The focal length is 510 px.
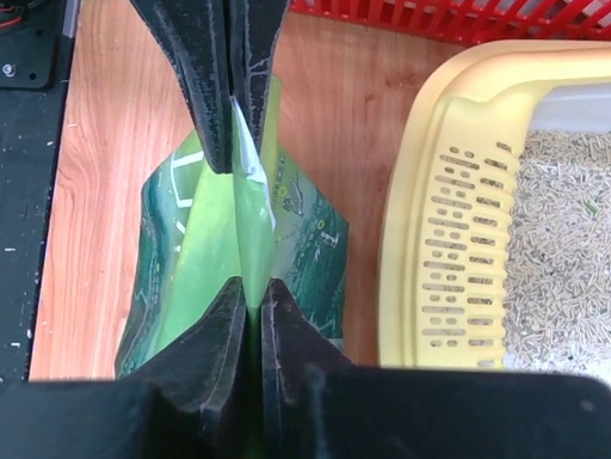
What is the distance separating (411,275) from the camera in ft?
1.029

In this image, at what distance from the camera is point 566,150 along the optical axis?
0.411 metres

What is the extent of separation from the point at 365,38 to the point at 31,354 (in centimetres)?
37.8

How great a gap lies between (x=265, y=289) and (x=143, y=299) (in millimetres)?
195

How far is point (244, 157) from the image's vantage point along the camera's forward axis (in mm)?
113

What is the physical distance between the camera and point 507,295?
39.7 cm

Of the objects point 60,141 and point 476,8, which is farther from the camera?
point 60,141

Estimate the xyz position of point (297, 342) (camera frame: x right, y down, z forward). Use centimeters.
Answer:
(-0.2, 2.1, 9.6)

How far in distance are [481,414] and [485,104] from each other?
1.031ft

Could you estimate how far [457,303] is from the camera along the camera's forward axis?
31.2 cm

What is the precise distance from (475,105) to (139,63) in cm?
27.6

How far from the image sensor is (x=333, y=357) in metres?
0.090

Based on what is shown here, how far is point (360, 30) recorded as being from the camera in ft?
1.418

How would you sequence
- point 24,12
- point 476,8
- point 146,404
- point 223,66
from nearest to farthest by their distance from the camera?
point 146,404, point 223,66, point 476,8, point 24,12

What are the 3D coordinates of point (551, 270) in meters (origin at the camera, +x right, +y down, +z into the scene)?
(0.181, 0.031, 0.399)

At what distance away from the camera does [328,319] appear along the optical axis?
0.315m

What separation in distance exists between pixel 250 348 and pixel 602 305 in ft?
1.199

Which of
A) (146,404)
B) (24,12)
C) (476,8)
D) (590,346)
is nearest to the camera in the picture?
(146,404)

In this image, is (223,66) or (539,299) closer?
(223,66)

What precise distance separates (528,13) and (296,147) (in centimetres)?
18.4

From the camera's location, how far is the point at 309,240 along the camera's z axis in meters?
0.282

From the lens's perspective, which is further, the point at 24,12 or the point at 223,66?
the point at 24,12

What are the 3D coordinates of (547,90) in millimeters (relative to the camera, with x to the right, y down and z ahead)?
(146, -85, 328)
